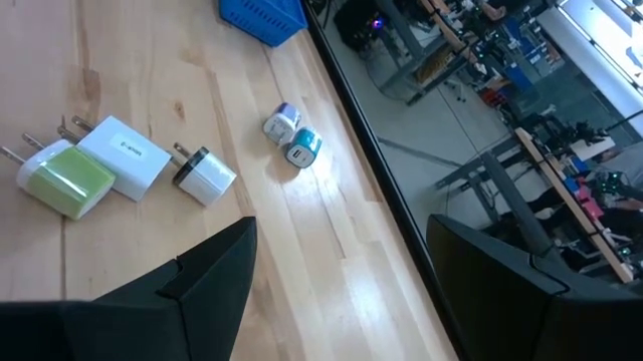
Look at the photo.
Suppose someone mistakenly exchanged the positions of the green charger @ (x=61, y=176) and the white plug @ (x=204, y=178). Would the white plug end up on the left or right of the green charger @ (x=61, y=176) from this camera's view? left
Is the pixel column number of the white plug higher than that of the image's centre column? no
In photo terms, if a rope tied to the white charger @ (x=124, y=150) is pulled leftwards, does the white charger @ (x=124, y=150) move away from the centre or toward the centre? away from the centre
